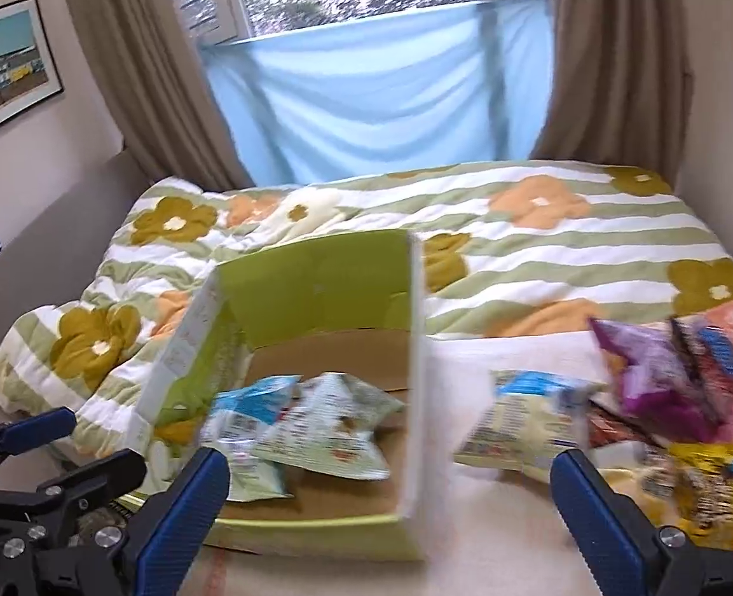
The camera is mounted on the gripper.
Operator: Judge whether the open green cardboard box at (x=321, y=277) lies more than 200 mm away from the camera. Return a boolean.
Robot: True
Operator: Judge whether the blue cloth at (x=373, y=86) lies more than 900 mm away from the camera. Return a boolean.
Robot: True
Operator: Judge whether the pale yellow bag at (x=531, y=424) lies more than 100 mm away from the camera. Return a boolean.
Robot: True
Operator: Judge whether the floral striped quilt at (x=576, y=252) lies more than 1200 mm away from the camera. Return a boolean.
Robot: False
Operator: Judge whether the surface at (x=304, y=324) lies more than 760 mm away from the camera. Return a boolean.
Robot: False
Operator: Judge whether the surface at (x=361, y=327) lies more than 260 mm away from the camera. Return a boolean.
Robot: True
